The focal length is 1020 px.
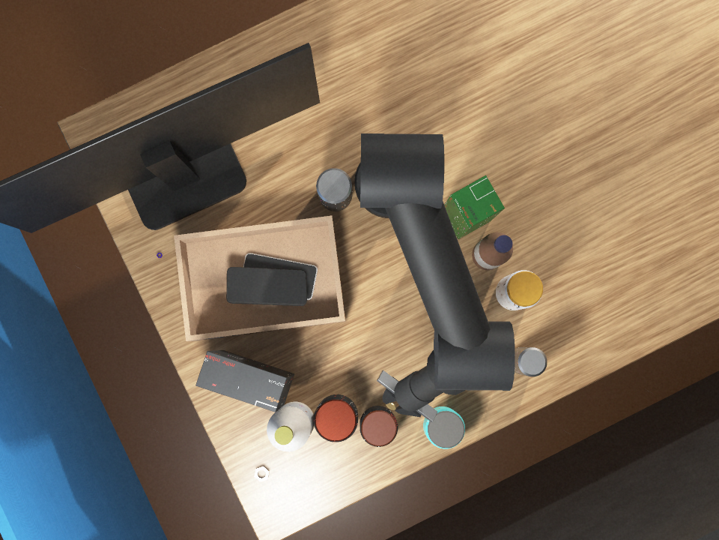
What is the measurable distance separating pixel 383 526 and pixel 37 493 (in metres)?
0.996

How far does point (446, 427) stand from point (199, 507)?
98.4 centimetres

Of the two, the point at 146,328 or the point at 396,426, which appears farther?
the point at 146,328

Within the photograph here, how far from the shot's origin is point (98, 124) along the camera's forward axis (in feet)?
6.589

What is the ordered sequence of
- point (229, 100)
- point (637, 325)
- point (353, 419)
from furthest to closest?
point (637, 325) → point (353, 419) → point (229, 100)

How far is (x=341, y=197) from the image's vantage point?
6.153 ft

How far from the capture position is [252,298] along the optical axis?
192.6cm

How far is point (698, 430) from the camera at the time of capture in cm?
212.3

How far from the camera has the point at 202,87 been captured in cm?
201.4

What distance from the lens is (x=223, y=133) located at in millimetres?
1842

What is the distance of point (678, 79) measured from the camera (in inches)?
79.32

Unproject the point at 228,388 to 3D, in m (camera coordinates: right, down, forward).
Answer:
(-0.227, 0.205, 1.761)

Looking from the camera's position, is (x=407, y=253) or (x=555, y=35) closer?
(x=407, y=253)

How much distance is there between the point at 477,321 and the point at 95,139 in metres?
0.642

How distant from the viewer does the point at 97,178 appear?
1.754m

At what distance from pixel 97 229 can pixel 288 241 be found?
862mm

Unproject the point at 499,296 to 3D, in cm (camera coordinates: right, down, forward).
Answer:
(26.6, 5.1, 193.9)
